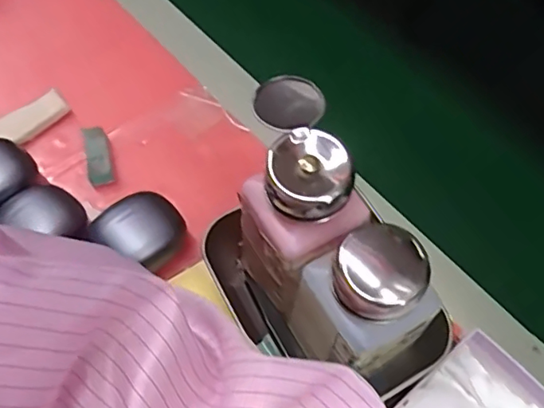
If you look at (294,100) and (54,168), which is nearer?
(294,100)

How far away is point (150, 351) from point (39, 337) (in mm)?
36

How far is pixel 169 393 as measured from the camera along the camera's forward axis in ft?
0.579

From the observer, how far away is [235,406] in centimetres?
16.7

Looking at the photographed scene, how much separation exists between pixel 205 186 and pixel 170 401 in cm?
24.3

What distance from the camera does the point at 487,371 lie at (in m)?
0.312

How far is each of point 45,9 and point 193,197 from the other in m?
0.207

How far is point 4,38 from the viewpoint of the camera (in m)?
0.451

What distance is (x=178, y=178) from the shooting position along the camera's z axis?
0.404 m

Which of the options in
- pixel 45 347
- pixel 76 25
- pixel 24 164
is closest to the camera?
pixel 45 347

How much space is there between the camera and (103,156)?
0.377 m

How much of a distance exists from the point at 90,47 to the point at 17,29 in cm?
6.9

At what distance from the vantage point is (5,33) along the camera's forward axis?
17.83 inches

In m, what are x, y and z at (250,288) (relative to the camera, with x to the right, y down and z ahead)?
(-0.013, 0.053, 0.339)

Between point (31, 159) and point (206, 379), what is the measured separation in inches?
10.14

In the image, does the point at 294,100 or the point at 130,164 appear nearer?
the point at 294,100

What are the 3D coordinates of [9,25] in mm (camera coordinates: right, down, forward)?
(-215, -146, 454)

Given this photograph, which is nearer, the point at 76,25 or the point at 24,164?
the point at 24,164

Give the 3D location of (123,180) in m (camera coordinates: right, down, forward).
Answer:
(-0.107, -0.017, 0.395)

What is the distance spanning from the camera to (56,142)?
1.324 feet

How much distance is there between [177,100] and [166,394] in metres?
0.286

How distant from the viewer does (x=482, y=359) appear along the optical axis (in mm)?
314

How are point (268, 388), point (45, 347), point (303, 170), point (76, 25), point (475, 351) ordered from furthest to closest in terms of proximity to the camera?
point (76, 25)
point (475, 351)
point (303, 170)
point (268, 388)
point (45, 347)
